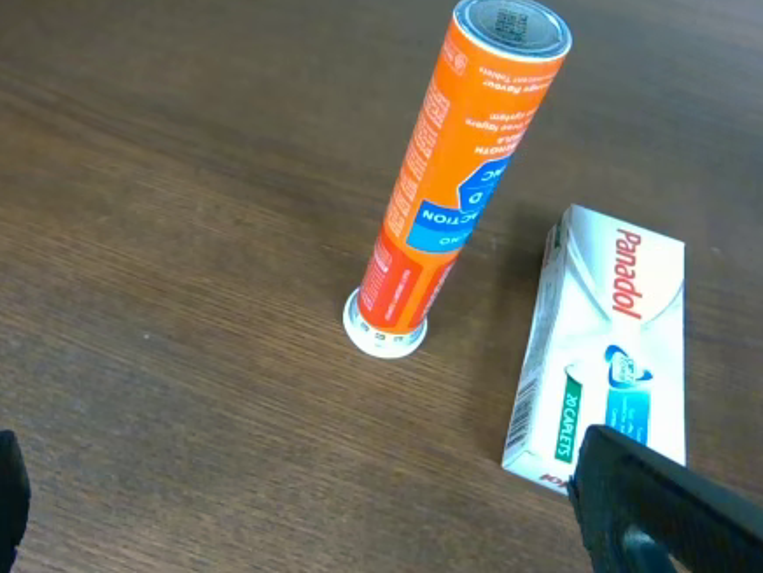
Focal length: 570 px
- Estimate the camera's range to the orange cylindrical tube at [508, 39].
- Estimated at 13.0 centimetres.
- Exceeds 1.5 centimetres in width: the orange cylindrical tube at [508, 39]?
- yes
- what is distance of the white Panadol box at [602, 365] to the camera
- Somewhere near 20.7 centimetres.
